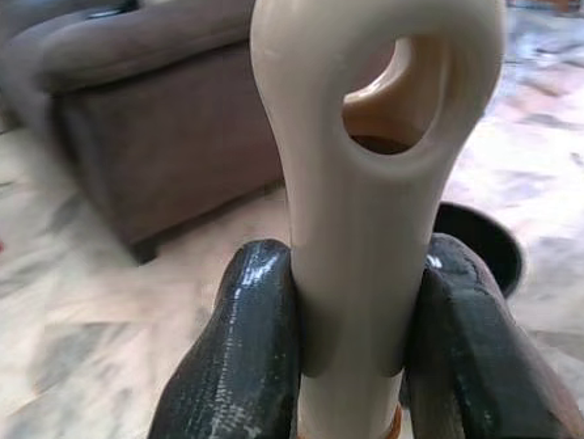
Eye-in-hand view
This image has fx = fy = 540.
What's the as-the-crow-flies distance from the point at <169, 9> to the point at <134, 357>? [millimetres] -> From the point at <169, 9> to the point at <134, 357> it is 666 mm.
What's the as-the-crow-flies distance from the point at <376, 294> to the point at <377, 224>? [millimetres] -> From the point at <376, 294> to the point at <377, 224> it is 13 mm.
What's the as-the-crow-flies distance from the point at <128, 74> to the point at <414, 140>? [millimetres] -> From the point at <128, 74> to the point at <414, 140> it is 977 mm.
